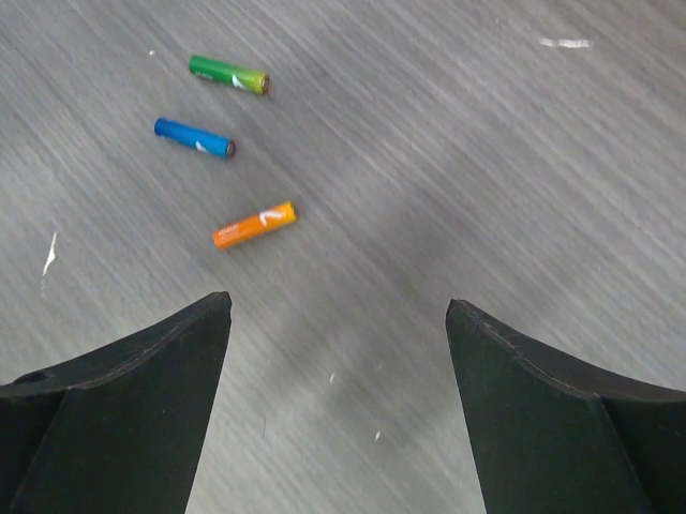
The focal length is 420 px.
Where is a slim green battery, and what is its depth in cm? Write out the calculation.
Position in the image: (247, 79)
Endpoints: (188, 64), (268, 84)
Apparent size = √((268 − 188)² + (84 − 64)²) = 82 px
True size ≈ 4.5 cm
Depth = focal length × true size ÷ apparent size = 420 × 4.5 ÷ 82 = 23.0 cm
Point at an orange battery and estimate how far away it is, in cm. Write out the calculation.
Position in the image: (282, 214)
Endpoints: (215, 241), (294, 210)
Apparent size = √((294 − 215)² + (241 − 210)²) = 85 px
True size ≈ 4.2 cm
Depth = focal length × true size ÷ apparent size = 420 × 4.2 ÷ 85 = 20.8 cm
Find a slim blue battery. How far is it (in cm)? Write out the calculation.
Position in the image: (206, 141)
Endpoints: (154, 126), (234, 151)
Apparent size = √((234 − 154)² + (151 − 126)²) = 84 px
True size ≈ 4.5 cm
Depth = focal length × true size ÷ apparent size = 420 × 4.5 ÷ 84 = 22.5 cm
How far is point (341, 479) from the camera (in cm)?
19.8
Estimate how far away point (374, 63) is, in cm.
21.7
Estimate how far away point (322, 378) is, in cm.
20.4
